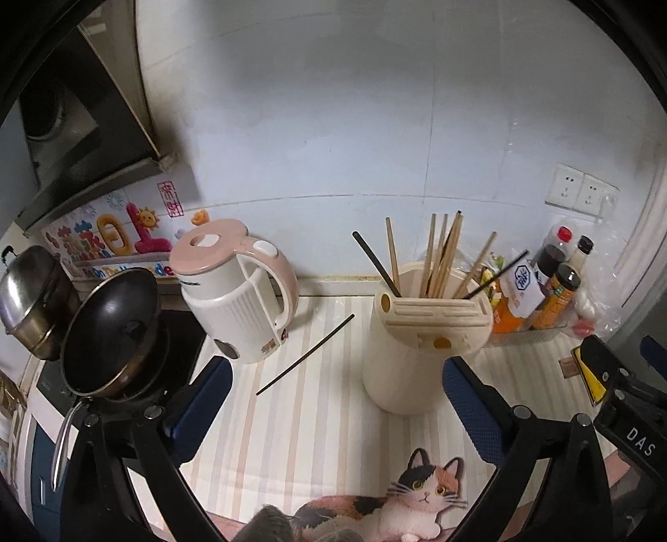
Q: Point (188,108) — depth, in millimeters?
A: Looks like 261 mm.
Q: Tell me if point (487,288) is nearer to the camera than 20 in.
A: yes
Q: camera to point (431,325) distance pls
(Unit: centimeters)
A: Depth: 23.4 cm.
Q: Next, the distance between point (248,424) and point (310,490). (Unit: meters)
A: Estimated: 0.141 m.
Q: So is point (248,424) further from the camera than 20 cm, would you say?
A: yes
